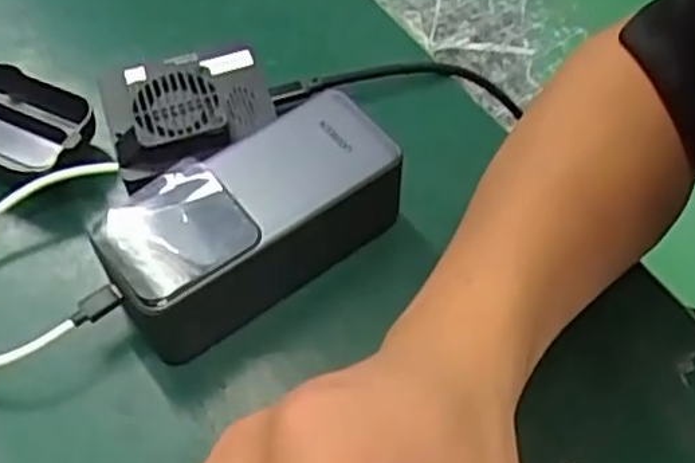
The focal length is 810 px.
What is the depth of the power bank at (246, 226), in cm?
35.6
